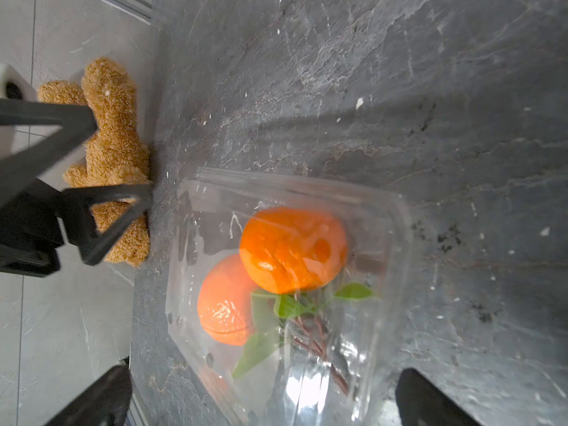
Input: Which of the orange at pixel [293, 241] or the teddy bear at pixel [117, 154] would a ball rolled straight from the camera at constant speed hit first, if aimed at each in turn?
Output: the orange
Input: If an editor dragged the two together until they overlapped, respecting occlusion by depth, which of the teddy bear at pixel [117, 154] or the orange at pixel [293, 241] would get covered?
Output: the teddy bear
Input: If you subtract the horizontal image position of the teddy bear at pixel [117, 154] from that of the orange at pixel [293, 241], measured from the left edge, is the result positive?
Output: yes
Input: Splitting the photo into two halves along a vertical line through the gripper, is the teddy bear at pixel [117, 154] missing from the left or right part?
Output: right
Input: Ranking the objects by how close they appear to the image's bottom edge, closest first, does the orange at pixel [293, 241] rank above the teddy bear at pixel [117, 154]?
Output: yes
